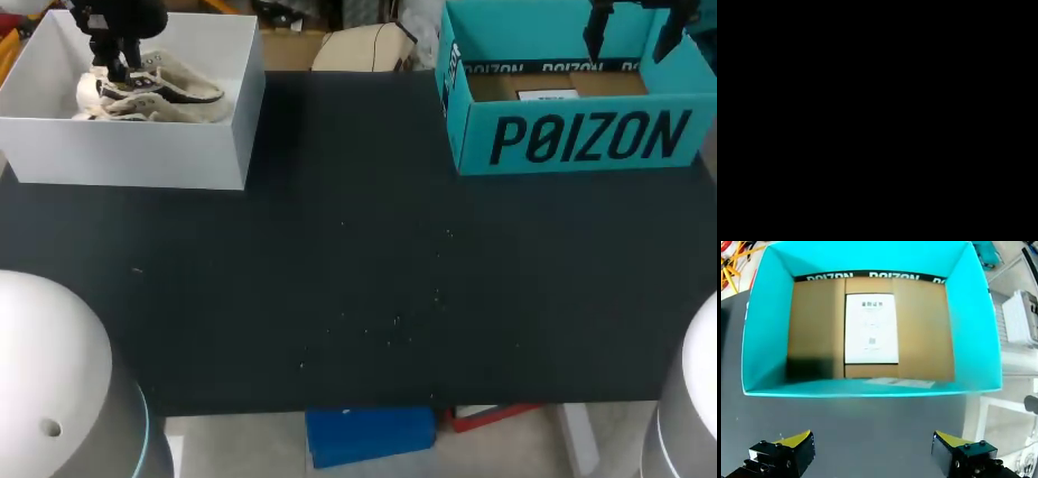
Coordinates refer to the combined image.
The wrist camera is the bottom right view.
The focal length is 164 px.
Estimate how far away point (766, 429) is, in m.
0.348
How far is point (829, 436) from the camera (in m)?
0.350
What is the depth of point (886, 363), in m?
0.348
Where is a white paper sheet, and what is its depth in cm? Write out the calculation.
Position in the image: (870, 330)
Edges: (845, 328), (896, 328)
Span in the image = 896 - 845 = 51 px
Actual span ≈ 11.4 cm
Depth = focal length × actual span / span in the image = 164 × 11.4 / 51 = 36.7 cm
